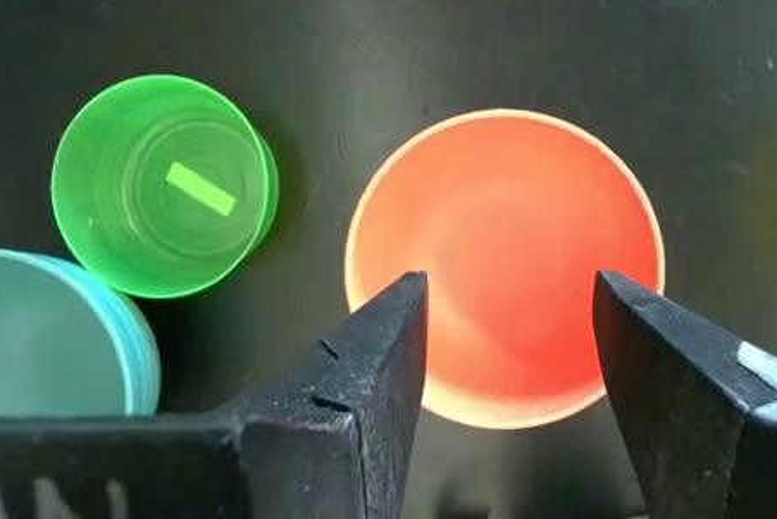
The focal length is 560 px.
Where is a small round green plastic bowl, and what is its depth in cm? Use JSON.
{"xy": [166, 175], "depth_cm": 33.8}
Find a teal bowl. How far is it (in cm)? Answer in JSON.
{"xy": [38, 343], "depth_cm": 32.1}
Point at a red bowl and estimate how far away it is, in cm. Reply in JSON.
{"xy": [502, 207], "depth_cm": 31.7}
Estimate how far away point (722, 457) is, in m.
0.06
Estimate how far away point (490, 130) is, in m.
0.27
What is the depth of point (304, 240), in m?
0.34
